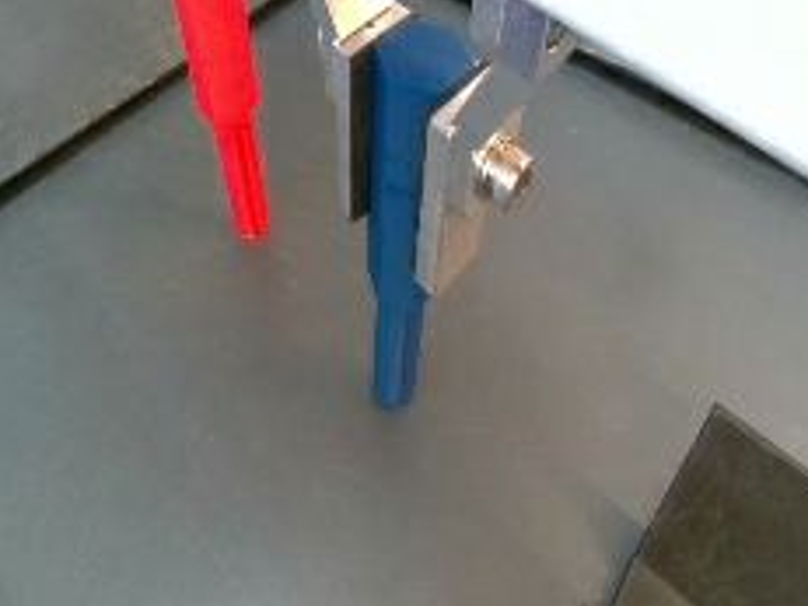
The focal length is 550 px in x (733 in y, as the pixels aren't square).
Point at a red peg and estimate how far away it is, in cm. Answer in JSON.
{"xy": [215, 57], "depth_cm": 18.4}
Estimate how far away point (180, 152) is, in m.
0.266
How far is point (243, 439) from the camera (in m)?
0.190
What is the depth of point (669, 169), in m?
0.252
